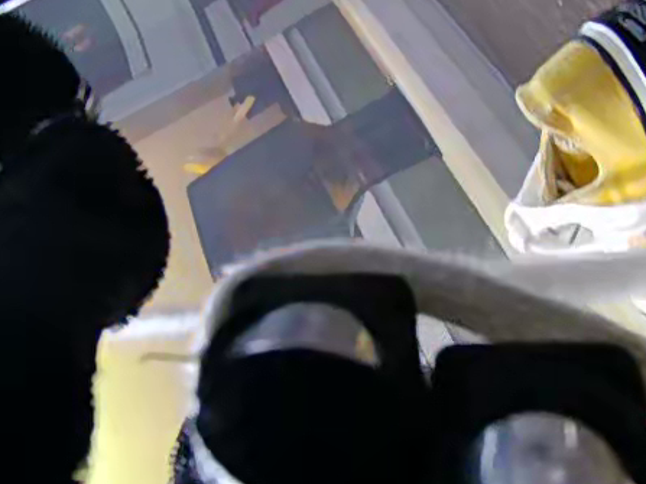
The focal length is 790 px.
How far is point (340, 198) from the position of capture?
716 mm

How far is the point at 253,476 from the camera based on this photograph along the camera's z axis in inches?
2.81

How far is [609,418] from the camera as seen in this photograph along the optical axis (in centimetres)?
7.0

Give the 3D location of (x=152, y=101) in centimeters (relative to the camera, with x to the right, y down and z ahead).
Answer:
(-18.9, -15.7, 88.9)

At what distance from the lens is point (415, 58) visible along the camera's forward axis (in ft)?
2.50

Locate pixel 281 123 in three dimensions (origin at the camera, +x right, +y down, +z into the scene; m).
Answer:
(-0.041, -0.119, 0.793)

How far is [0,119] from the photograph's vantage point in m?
0.15

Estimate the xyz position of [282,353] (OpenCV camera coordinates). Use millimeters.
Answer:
(-4, 10, 76)

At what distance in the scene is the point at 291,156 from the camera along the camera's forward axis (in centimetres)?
76.5

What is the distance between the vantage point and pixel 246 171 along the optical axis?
77.8cm

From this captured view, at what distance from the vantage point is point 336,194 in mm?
719

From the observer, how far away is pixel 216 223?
76.0 cm
